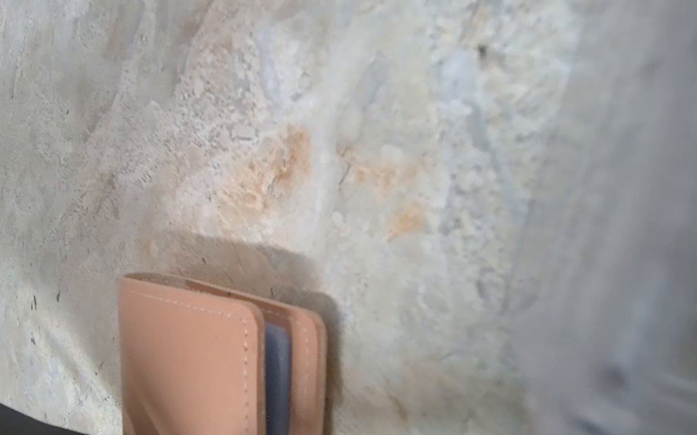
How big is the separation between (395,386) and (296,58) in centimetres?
7.3

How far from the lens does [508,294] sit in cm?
7.4

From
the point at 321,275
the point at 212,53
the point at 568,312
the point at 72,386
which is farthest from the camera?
the point at 72,386

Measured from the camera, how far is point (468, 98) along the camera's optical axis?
0.261ft

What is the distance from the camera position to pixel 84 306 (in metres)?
0.183

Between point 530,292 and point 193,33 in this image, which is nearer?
point 530,292

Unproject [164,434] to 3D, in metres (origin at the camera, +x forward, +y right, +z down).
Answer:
(0.113, -0.055, 0.061)

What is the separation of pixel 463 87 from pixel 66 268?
21.0 centimetres

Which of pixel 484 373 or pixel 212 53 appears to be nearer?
pixel 484 373

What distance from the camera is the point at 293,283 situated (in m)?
0.102

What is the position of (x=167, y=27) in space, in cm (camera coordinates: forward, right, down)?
(14.0, -6.2, -6.0)

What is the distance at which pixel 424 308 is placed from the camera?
0.270 ft

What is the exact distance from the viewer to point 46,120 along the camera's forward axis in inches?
8.58

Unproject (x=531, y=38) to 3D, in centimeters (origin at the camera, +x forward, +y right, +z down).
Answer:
(7.4, 2.7, -2.5)

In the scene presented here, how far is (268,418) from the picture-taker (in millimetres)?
94

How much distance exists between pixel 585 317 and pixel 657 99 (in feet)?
0.094

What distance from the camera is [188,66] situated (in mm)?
131

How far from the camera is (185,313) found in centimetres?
10.5

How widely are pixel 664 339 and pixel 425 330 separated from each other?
0.033 meters

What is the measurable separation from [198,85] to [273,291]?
0.066 m

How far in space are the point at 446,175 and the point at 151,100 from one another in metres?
0.114

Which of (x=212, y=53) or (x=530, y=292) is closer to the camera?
(x=530, y=292)

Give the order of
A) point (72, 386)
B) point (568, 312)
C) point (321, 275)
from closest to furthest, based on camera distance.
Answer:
point (568, 312)
point (321, 275)
point (72, 386)
